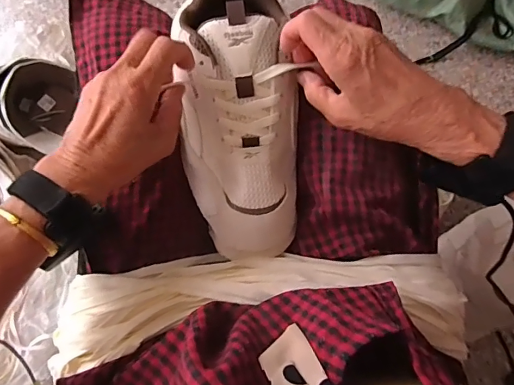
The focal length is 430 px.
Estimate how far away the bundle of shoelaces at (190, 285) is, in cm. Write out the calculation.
Edge pixels: (56, 324), (465, 303)
True span ≈ 35.1 cm
Span in the image = √((465 − 56)² + (324 − 303)²) = 410 px
Depth = focal length × true span / span in the image = 430 × 35.1 / 410 = 36.8 cm
